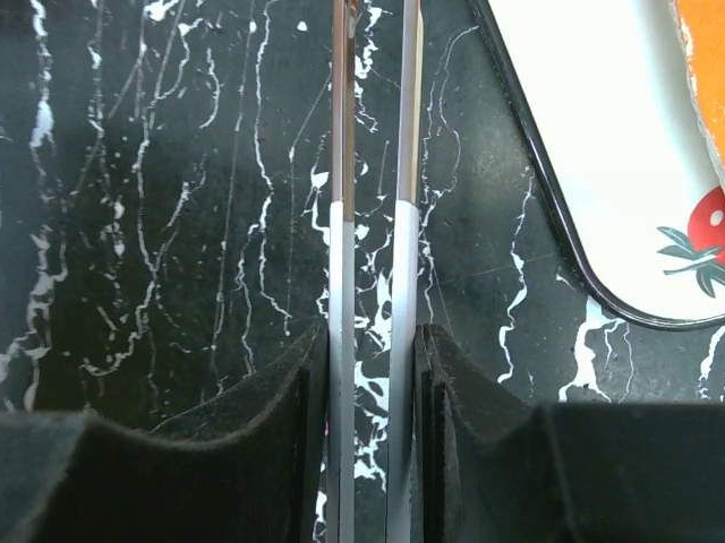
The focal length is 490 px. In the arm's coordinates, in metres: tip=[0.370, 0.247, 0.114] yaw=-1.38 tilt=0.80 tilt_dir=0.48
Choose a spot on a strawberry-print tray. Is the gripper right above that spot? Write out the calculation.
Strawberry-print tray: at (589, 53)
Where the gripper would land: (435, 289)
Offset right in the image ≈ 0.067 m
Offset up in the image ≈ 0.104 m
Image right, in the arm's axes = (cos(yaw), sin(yaw)) = (cos(-1.38), sin(-1.38)) = (0.190, -0.982)
Image up, in the arm's axes = (-sin(yaw), cos(yaw)) = (0.982, 0.190)
Move = offset right * image right + offset up * image up = 0.067 * (0.190, -0.982) + 0.104 * (0.982, 0.190) = (0.115, -0.046) m
Target = tip + move = (0.370, 0.247) + (0.115, -0.046) = (0.485, 0.201) m
Length of the move = sqrt(0.115^2 + (-0.046)^2) = 0.124 m
Lined up (within 0.02 m)? 0.124 >= 0.02, so no
